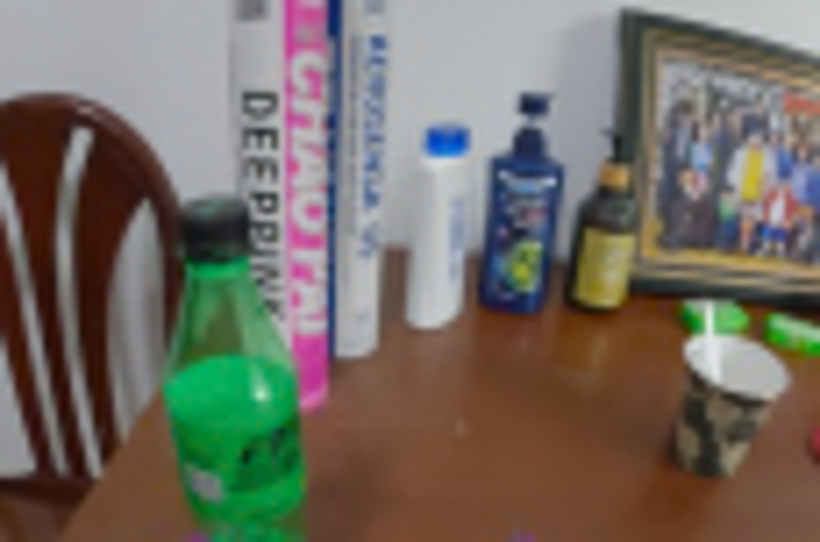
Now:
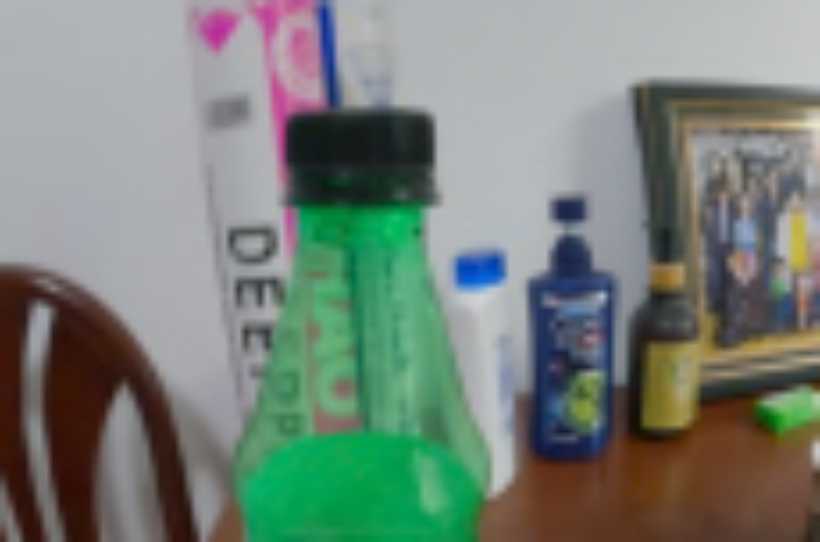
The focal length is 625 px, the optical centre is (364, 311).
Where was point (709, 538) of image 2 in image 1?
[599, 398]
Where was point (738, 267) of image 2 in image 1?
[688, 183]
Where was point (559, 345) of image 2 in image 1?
[507, 215]
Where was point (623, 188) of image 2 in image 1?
[594, 96]
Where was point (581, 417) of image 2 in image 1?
[519, 278]
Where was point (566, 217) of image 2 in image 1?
[530, 110]
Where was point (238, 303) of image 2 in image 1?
[245, 144]
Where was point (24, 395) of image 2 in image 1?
[59, 208]
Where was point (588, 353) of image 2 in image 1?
[531, 225]
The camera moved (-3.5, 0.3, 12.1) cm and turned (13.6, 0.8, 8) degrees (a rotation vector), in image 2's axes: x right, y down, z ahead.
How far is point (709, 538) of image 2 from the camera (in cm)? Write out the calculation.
In image 1: (599, 398)
Lens distortion: too large to triangulate
Depth by eye ~ 40.4 cm
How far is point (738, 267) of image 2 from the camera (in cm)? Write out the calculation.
In image 1: (688, 183)
Lens distortion: too large to triangulate
Depth by eye ~ 61.2 cm
